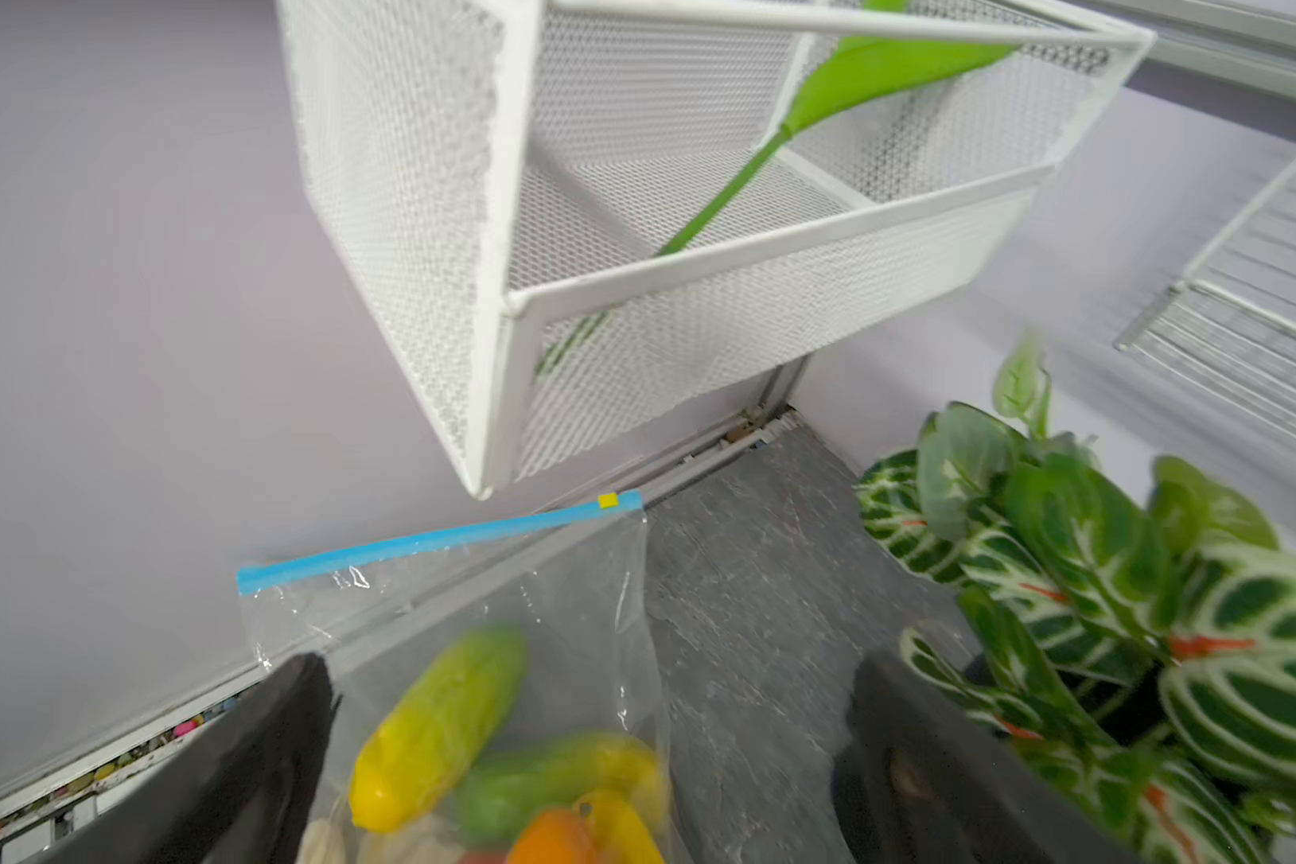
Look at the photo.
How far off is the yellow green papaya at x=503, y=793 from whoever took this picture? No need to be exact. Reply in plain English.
31 centimeters or so.
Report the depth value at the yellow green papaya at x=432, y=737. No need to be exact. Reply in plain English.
32 centimeters or so.
